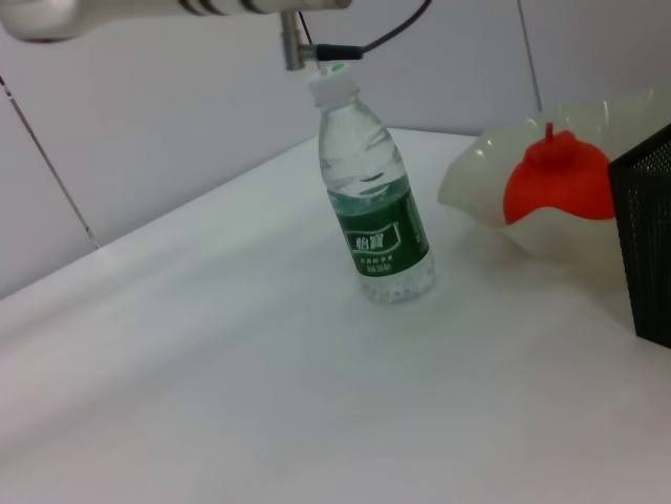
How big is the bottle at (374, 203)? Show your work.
True span ≈ 17.6 cm
Opposite edges: (329, 68), (406, 299)
Apparent span = √((406 − 329)² + (299 − 68)²) = 243 px
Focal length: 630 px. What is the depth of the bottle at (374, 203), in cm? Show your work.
Depth = focal length × true span ÷ apparent span = 630 × 17.6 ÷ 243 = 45.6 cm
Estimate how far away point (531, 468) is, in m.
0.315
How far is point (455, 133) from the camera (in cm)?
77.9
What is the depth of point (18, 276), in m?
0.831
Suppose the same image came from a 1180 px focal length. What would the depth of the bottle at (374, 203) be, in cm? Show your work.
Depth = focal length × true span ÷ apparent span = 1180 × 17.6 ÷ 243 = 85.5 cm
